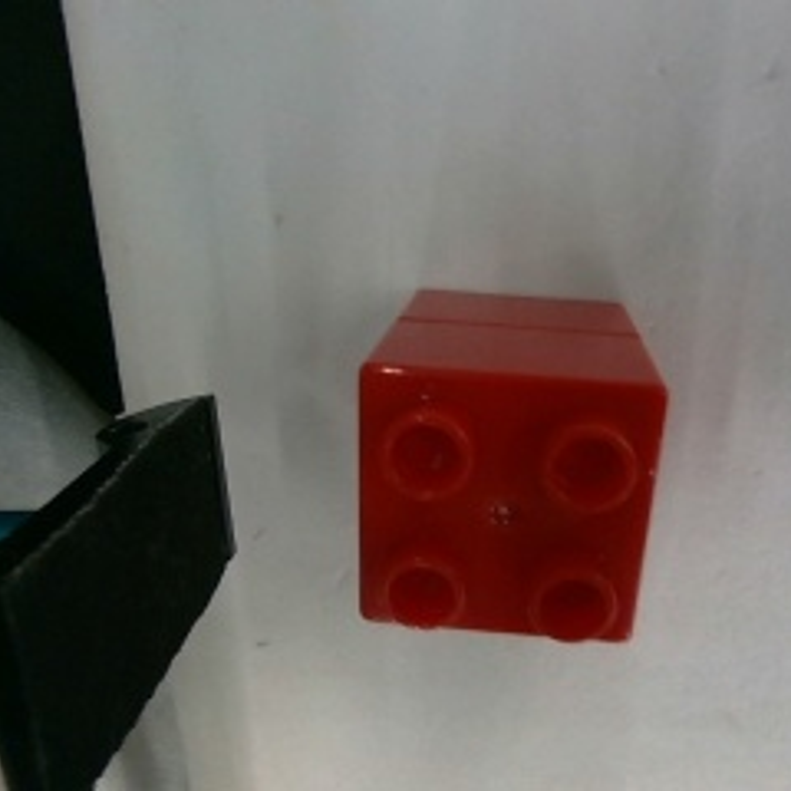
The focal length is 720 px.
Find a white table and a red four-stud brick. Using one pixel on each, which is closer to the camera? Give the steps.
White table: pixel (772, 199), depth ≈ 10.3 cm
Red four-stud brick: pixel (502, 482), depth ≈ 7.5 cm
Depths: 7.5 < 10.3
Answer: red four-stud brick
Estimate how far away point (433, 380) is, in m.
0.072
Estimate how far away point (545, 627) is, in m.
0.079
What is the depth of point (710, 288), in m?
0.107
